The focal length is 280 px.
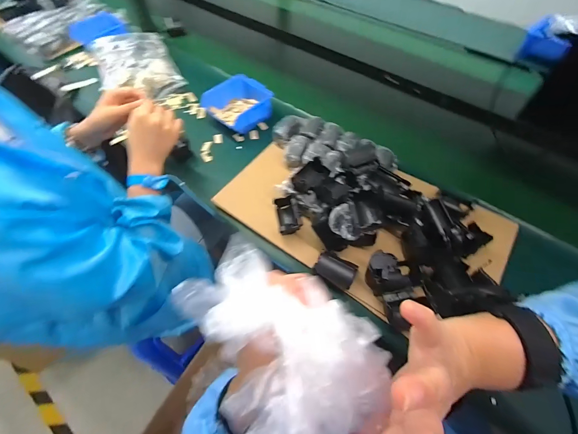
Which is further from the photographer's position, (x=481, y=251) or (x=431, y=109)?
(x=431, y=109)

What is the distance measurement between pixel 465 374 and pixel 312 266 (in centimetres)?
30.5

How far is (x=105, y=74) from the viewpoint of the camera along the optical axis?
0.790 meters

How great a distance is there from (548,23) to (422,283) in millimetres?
997

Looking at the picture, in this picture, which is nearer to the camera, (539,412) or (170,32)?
(539,412)

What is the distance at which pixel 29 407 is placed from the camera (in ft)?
3.230

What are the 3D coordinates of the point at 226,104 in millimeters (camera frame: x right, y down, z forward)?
(-159, -285, 714)

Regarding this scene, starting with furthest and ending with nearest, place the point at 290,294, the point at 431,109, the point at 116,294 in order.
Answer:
1. the point at 431,109
2. the point at 116,294
3. the point at 290,294

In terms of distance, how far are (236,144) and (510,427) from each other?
27.30 inches

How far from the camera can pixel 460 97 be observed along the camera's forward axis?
73.5 cm

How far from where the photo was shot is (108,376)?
1.034 meters

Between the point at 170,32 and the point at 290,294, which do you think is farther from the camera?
the point at 170,32

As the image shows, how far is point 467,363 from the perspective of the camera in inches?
8.16

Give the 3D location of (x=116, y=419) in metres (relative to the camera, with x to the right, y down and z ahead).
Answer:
(-0.605, 0.708, 0.985)

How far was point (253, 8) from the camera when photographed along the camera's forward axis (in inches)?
53.15

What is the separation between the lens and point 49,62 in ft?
2.823

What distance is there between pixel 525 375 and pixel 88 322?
65.9 cm

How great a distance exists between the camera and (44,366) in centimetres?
102.4

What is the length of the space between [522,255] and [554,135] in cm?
60.9

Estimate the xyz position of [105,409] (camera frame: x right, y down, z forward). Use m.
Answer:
(-0.647, 0.681, 0.992)

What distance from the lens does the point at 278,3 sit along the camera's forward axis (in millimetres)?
1303

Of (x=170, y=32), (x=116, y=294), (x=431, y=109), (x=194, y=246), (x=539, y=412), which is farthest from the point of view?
(x=170, y=32)

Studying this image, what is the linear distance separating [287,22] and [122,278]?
131.6 centimetres
